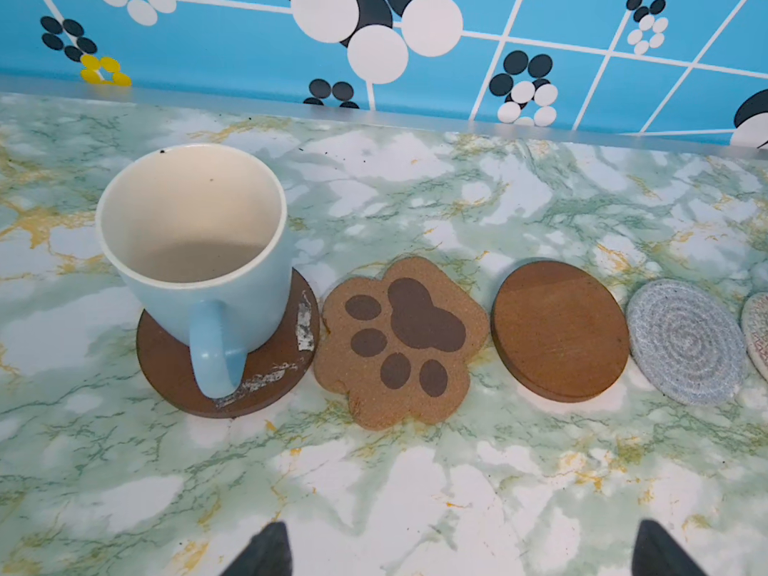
Relative to the gripper, the grey woven coaster at (684, 329) is on the right.
Horizontal move in the image needed to bring the grey woven coaster at (684, 329) to the brown disc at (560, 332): left.
Carrying the brown disc to the paw coaster at (403, 341) means a horizontal move to the left in the frame.
